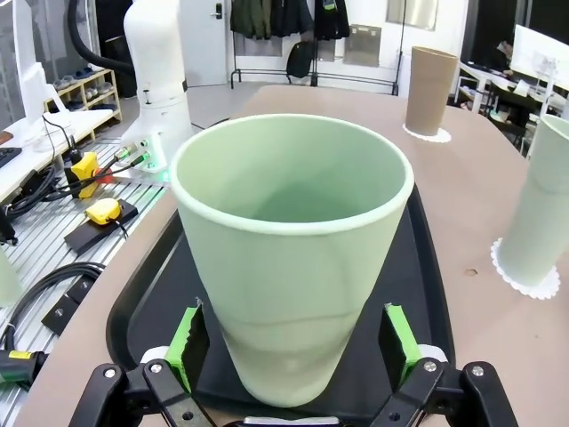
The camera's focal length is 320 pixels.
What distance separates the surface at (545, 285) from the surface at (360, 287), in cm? 29.7 cm
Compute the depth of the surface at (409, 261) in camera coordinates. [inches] 11.5 in
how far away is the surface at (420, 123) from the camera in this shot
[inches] 20.9 in
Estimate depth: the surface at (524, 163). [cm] 49.1 cm
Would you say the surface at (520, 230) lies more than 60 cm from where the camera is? no
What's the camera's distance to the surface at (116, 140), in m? 0.861 m
